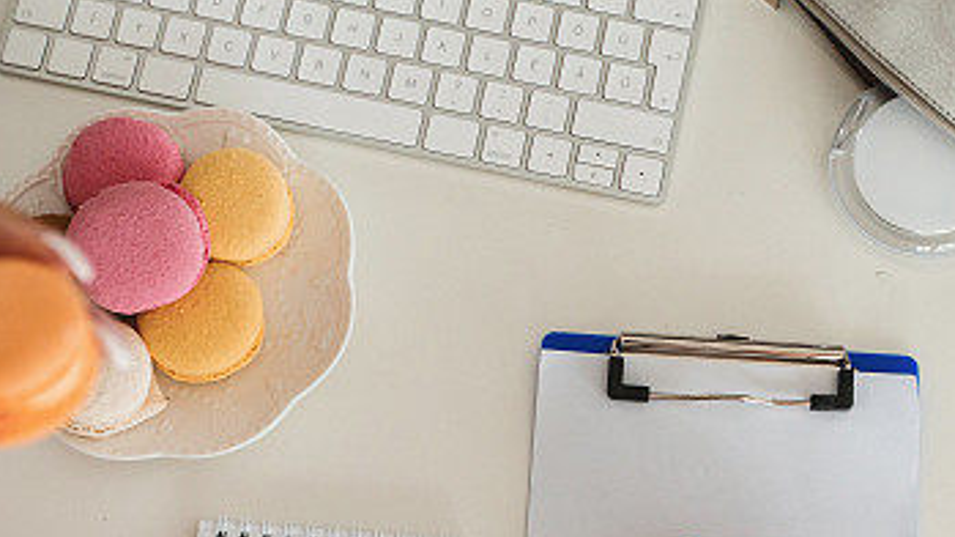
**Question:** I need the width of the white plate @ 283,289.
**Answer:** about 0.141 m

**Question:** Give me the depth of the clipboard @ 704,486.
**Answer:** about 0.724 m

